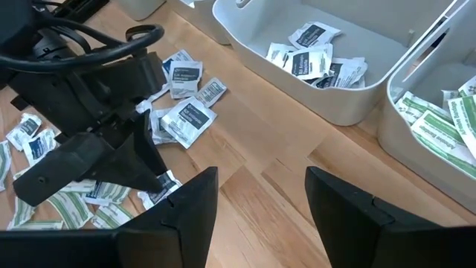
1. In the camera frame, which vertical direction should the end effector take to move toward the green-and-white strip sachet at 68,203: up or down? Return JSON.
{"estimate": "down"}
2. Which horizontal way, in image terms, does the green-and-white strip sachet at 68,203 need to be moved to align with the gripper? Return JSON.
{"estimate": "right"}
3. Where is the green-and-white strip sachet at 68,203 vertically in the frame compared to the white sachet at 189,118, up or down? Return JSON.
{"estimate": "down"}
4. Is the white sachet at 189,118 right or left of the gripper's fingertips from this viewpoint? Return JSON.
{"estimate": "left"}
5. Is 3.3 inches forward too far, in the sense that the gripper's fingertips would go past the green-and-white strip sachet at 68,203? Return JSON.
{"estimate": false}
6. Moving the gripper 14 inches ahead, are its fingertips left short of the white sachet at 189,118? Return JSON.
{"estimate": false}
